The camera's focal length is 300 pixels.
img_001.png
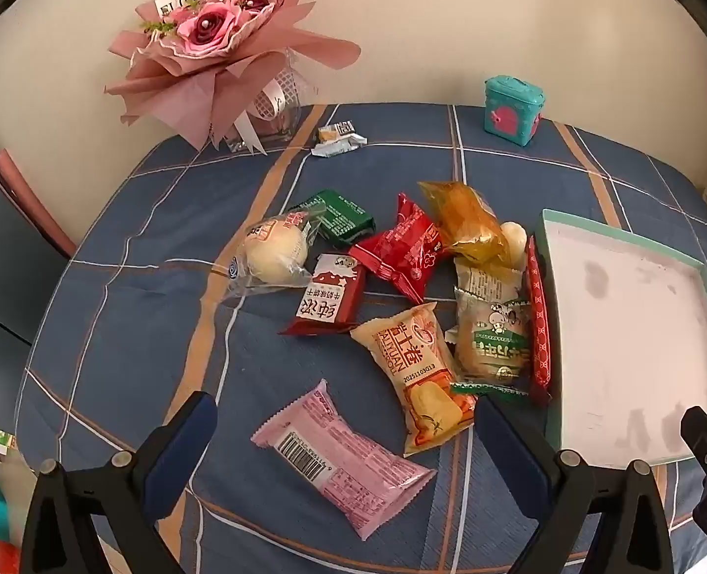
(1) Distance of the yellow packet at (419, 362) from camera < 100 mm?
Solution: no
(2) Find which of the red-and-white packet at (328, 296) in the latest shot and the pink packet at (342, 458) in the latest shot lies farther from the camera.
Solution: red-and-white packet
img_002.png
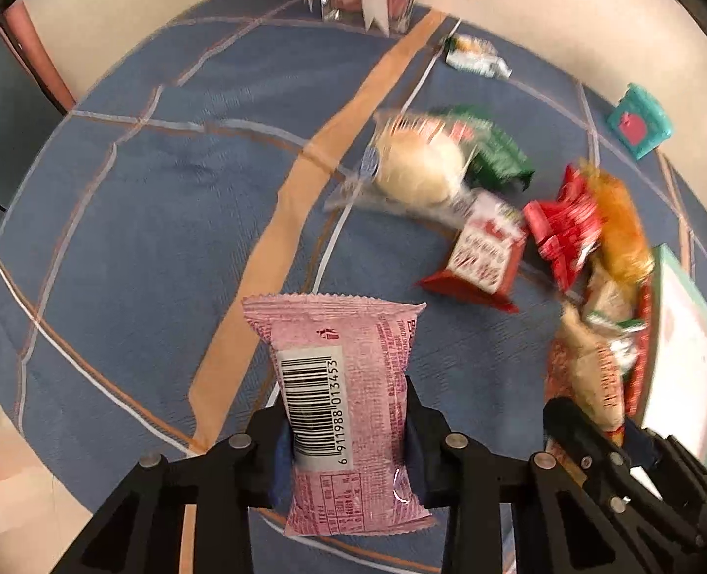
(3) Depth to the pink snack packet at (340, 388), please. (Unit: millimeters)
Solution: 85
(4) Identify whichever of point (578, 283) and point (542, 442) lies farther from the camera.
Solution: point (578, 283)
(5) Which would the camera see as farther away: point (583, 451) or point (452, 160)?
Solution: point (452, 160)
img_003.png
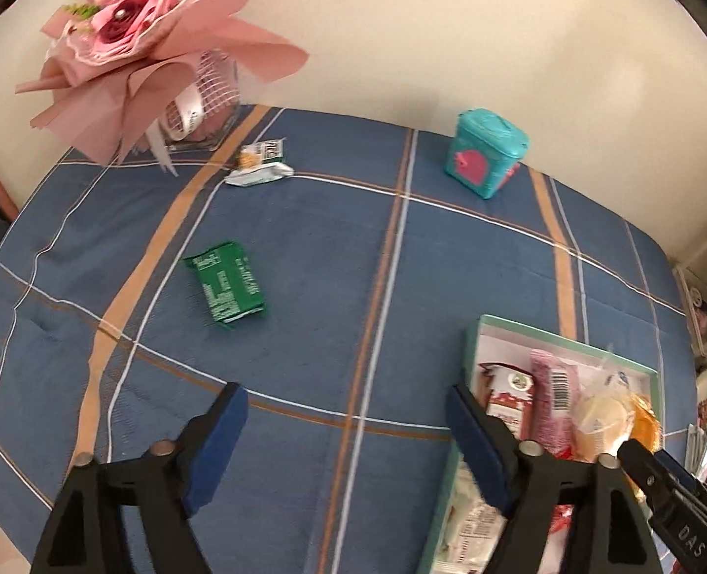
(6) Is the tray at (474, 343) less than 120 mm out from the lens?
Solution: no
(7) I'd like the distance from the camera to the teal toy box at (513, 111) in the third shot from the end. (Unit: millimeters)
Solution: 332
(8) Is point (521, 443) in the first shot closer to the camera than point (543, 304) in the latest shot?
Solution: yes
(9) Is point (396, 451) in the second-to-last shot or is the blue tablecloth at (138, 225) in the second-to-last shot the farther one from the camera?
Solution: blue tablecloth at (138, 225) in the second-to-last shot
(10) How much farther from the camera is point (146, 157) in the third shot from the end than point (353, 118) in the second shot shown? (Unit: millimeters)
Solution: 374
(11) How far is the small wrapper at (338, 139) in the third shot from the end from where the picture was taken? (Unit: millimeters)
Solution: 382
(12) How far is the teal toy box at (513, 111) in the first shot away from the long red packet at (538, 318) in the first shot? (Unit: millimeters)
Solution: 325
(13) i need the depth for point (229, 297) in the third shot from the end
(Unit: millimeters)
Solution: 296
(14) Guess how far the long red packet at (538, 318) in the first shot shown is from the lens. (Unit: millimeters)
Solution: 181
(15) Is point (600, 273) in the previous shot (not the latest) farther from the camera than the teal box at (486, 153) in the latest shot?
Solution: no
